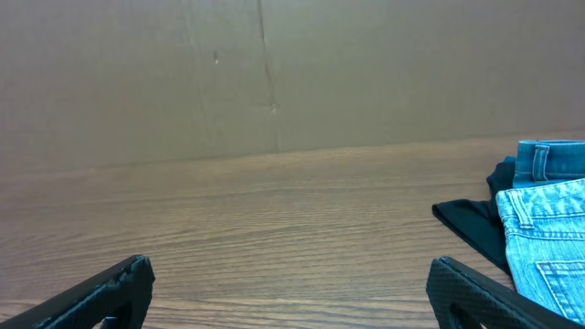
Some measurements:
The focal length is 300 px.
Q: In the left-right direction, how far is the waistband located at <555, 200> from the fingers?
1: left 280 millimeters
2: right 280 millimeters
A: 2
Q: Need to align with the back pocket: what's my horizontal and vertical correction?
1: right 246 millimeters, then up 129 millimeters
2: left 246 millimeters, then up 129 millimeters
3: left 246 millimeters, then down 129 millimeters
4: right 246 millimeters, then down 129 millimeters
A: 4
Q: The waistband located at <555, 200>: still ahead of the fingertips after they advance 100 millimeters in the direction they face?
1: Yes
2: No
A: 1
Q: how far ahead of the gripper tips is the back pocket along its axis
1: 83 millimeters
2: 131 millimeters
A: 2
